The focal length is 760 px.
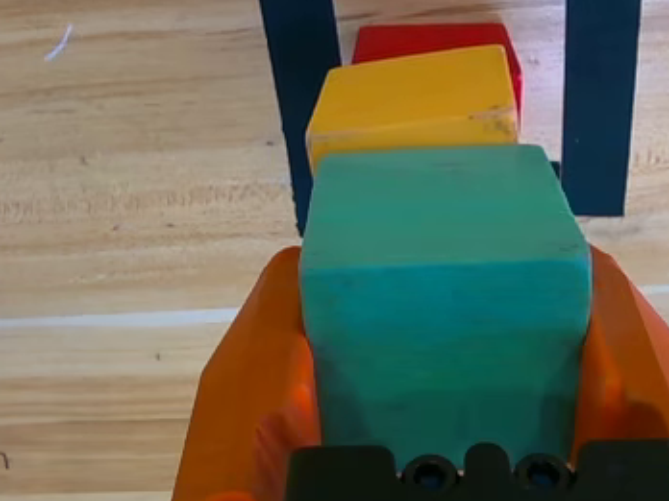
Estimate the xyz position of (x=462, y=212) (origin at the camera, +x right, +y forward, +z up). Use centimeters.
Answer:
(2.0, 11.7, 0.6)

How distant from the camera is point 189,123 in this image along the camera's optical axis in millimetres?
226

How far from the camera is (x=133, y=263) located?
0.256 m

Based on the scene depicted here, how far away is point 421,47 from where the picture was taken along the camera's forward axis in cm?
19.9

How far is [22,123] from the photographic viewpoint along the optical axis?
232 mm

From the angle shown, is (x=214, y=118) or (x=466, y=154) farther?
(x=214, y=118)

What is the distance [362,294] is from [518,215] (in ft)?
0.089

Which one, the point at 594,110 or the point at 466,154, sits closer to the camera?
the point at 466,154

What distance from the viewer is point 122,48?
0.707 ft

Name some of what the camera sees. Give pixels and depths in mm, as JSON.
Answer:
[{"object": "tape", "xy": [608, 31], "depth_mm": 198}, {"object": "green block", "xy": [439, 290], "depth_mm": 108}]

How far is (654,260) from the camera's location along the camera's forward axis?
9.27 inches

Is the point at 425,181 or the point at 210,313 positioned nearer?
the point at 425,181

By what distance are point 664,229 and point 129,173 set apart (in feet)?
0.547

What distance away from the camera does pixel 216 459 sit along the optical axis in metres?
0.097

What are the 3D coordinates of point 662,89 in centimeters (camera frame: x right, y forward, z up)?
(9.2, 20.5, 4.5)

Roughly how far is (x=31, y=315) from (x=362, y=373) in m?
0.191

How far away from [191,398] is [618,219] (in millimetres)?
166

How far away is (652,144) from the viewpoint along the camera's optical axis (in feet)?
0.703
